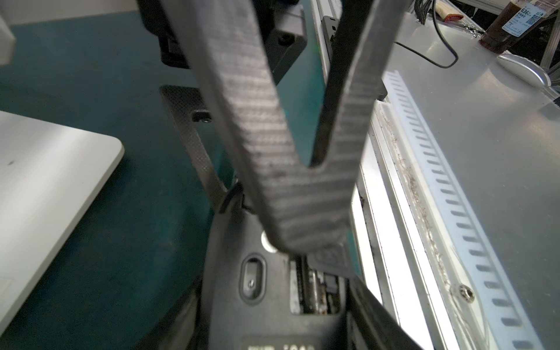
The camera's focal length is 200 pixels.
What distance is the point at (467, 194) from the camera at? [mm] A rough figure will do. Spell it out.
two hundred four millimetres
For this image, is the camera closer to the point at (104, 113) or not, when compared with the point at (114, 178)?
no
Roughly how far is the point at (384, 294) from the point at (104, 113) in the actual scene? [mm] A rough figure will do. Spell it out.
two hundred forty-six millimetres
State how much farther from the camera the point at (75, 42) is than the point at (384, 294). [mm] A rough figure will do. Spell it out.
sixty-one millimetres
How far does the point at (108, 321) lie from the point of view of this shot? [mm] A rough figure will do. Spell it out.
ninety-six millimetres
